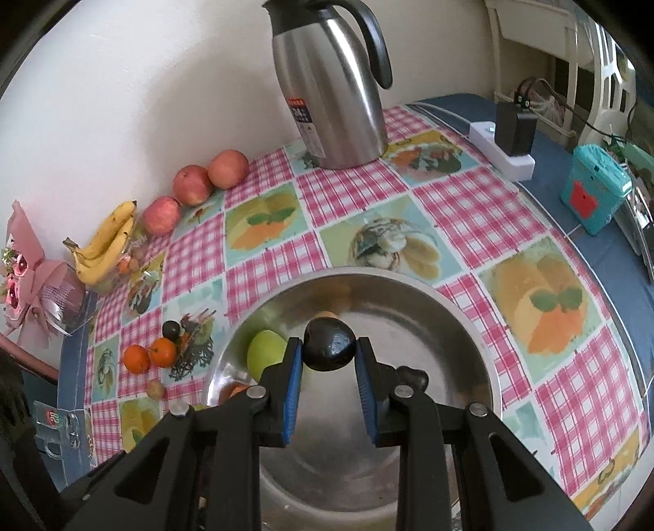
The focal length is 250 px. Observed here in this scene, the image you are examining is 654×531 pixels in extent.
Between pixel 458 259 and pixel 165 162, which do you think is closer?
pixel 458 259

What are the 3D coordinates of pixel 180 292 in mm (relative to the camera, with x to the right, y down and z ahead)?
(-204, 16, 308)

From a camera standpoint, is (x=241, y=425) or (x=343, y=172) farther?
(x=343, y=172)

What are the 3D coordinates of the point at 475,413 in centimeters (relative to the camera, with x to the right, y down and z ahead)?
(4.9, 4.3, 6.2)

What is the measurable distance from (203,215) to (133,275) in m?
0.195

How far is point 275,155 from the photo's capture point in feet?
1.361

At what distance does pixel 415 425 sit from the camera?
6.1 centimetres

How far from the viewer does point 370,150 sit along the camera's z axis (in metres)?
0.311

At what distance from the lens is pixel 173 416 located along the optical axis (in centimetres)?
6.1

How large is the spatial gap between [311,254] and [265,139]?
0.965 feet

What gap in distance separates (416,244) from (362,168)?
153 mm

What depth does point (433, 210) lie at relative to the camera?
9.90 inches

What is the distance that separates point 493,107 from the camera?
0.335m

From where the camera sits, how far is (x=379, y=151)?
0.320m

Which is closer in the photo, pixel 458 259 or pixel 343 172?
pixel 458 259

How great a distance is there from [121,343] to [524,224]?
1.950 ft

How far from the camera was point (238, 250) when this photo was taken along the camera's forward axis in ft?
1.011

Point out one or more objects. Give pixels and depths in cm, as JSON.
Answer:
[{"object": "steel bowl", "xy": [458, 323], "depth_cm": 15.8}, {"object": "dark round fruit", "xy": [329, 345], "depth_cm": 11.2}]
